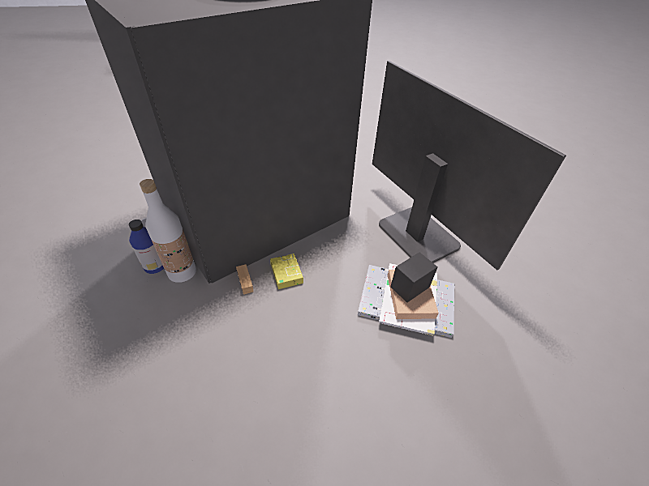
How much distance separates the camera from the box at <413, 276> (metres)? Format: JSON
=> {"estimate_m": 0.836}
Guess how far the bottle at <144, 248> is from the lens. Use metres. Format: JSON
=> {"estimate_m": 0.919}
Am I right that pixel <332, 31> is closer to the camera than the block at <244, 279>, or not? Format: JSON
=> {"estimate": true}
what depth is pixel <315, 211> at
Use metres. Format: JSON
=> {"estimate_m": 1.057}
Could you work out the distance between the bottle at <144, 248> and the box at <413, 276> (metres)? Format: JSON
=> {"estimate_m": 0.673}
